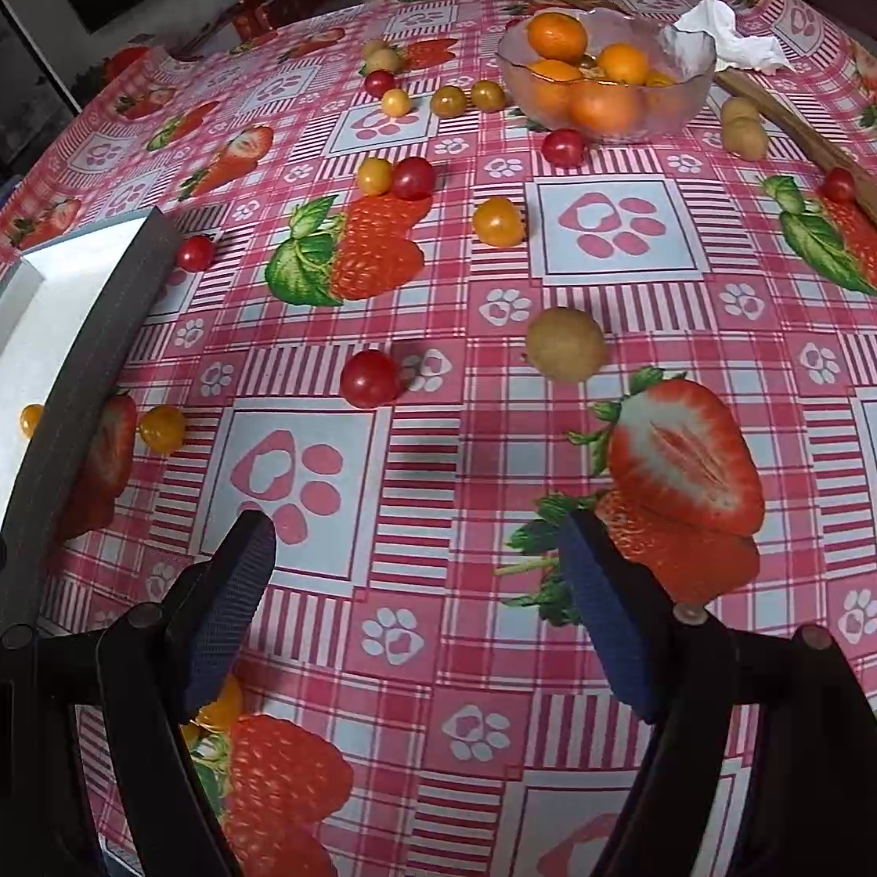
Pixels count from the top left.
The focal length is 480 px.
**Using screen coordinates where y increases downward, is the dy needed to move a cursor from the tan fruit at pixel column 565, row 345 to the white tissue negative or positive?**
Negative

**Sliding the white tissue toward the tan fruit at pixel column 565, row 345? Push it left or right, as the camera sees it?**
Left

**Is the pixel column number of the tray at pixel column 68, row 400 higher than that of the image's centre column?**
No

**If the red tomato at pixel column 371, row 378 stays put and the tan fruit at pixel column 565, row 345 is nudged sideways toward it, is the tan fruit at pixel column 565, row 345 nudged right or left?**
Left

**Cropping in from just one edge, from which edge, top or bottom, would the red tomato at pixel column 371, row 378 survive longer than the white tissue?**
Top

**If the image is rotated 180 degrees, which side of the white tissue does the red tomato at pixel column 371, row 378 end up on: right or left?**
Right

